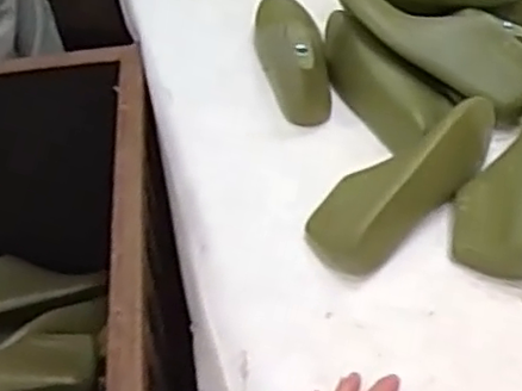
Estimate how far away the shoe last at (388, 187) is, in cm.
70.9
